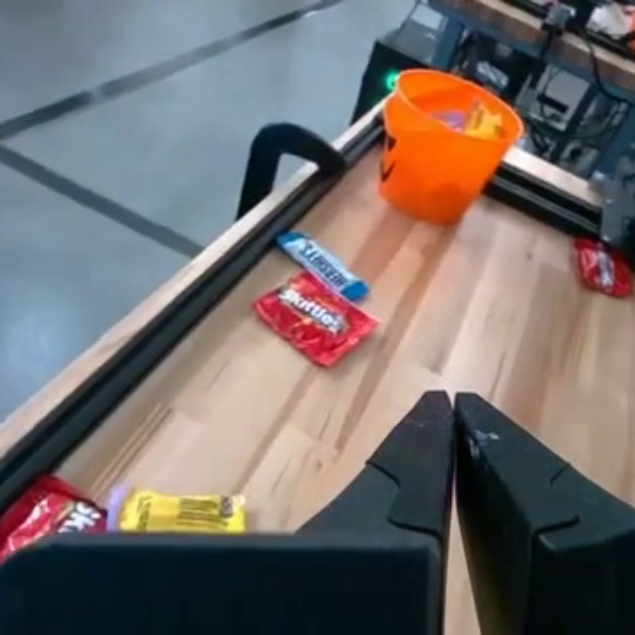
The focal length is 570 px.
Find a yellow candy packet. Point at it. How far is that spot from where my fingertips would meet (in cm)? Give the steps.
Where the fingertips would meet: at (457, 422), depth ~ 11.0 cm
Yellow candy packet: at (147, 510), depth ~ 30.7 cm
Ahead = object depth - fingertip depth = 30.7 - 11.0 = 19.7 cm
Right of the fingertips ~ -14.9 cm
Down from the fingertips ~ 8.3 cm
Distance = sqrt(ahead**2 + right**2 + down**2) = sqrt(19.7**2 + (-14.9)**2 + 8.3**2) = 26.1 cm
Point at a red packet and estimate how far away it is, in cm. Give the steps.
Location: (307, 314)
Edges: (277, 287), (352, 347)
Apparent span = sqrt((352 - 277)**2 + (347 - 287)**2) = 96 px
Physical span ~ 8.1 cm
Distance from the camera = focal length * physical span / apparent span = 570 * 8.1 / 96 = 48.1 cm
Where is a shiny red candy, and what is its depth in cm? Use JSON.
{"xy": [602, 267], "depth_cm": 67.3}
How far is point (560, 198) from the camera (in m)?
0.761
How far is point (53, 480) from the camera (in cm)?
30.9
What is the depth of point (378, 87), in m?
2.160
